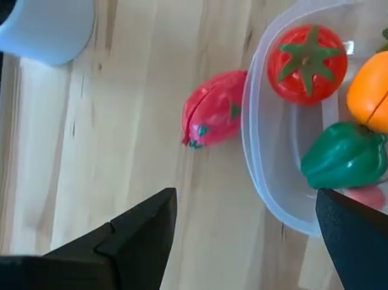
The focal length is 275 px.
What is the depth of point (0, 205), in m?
0.327
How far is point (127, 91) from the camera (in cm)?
27.4
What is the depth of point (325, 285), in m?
0.237
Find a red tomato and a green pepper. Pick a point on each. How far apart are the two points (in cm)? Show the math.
Red tomato: pixel (307, 62), depth: about 18.0 cm
Green pepper: pixel (344, 156), depth: about 18.1 cm
Difference in the image plane: about 6.6 cm
Depth difference = 18.1 - 18.0 = 0.1 cm
Distance = sqrt(difference in the image plane^2 + depth difference^2) = sqrt(6.6^2 + 0.1^2) = 6.6 cm
